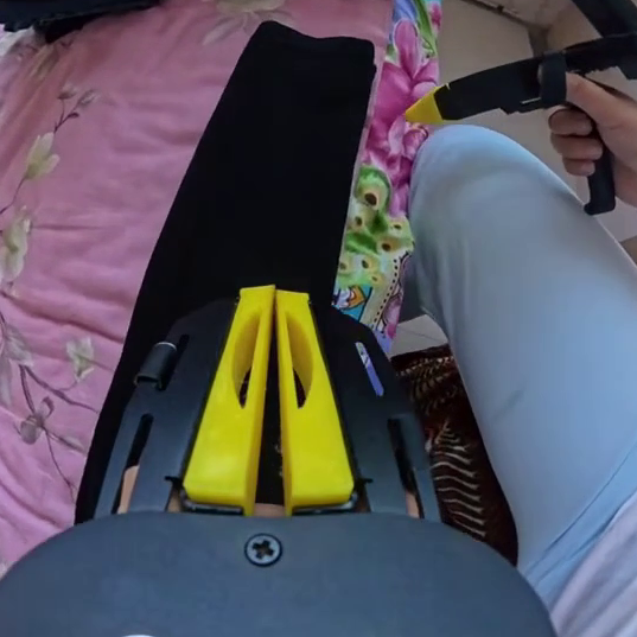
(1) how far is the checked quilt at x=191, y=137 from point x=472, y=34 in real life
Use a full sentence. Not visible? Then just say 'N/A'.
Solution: N/A
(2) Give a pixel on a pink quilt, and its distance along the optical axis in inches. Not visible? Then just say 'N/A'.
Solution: x=0, y=205, 10.7 inches
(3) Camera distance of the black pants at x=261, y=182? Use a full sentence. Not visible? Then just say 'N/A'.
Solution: Relative to the camera, the black pants at x=261, y=182 sits at a depth of 10.9 inches.
